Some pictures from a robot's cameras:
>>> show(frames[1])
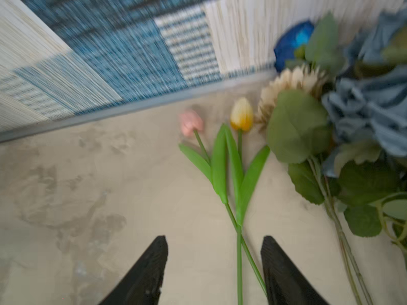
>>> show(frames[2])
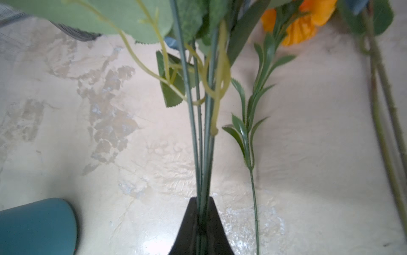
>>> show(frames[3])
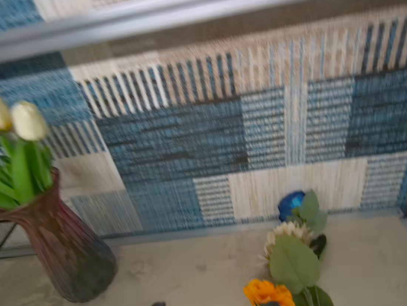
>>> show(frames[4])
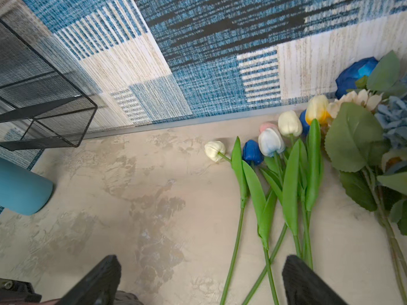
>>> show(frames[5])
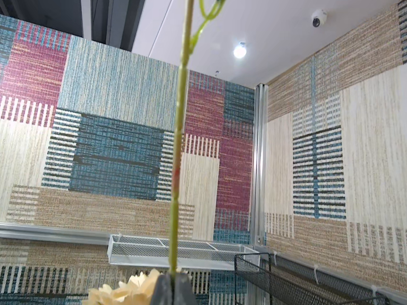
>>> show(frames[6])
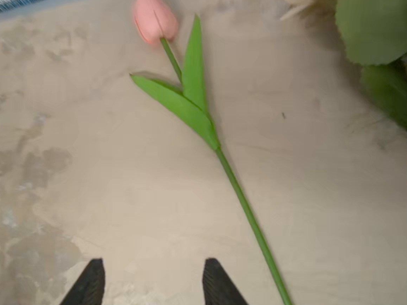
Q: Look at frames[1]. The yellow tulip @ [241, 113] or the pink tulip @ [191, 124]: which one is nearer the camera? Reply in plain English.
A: That would be the yellow tulip.
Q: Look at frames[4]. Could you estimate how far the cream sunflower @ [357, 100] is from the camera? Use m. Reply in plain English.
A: Roughly 0.255 m.
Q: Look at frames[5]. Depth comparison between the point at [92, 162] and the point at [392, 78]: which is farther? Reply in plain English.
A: That's the point at [92, 162].
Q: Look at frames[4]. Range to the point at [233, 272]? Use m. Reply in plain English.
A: About 0.269 m.
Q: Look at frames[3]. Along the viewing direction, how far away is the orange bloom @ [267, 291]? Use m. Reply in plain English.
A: Roughly 0.329 m.
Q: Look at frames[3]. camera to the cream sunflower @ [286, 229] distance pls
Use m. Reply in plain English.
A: The depth is 0.377 m.
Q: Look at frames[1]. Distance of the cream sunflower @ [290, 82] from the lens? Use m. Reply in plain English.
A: Close to 0.177 m.
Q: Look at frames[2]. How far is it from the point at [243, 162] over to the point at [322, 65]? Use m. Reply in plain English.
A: It comes to 0.126 m.
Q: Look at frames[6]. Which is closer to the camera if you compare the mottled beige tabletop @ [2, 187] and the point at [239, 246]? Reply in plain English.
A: It looks like the point at [239, 246] is nearer.
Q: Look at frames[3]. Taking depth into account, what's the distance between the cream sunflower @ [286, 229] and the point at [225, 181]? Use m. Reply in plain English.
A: That's roughly 0.152 m.
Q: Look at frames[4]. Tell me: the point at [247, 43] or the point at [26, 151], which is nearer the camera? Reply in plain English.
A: The point at [247, 43] is in front.
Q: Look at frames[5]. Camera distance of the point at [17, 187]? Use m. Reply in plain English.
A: About 0.579 m from the camera.
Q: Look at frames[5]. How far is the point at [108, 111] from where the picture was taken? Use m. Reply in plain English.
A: Roughly 0.706 m.
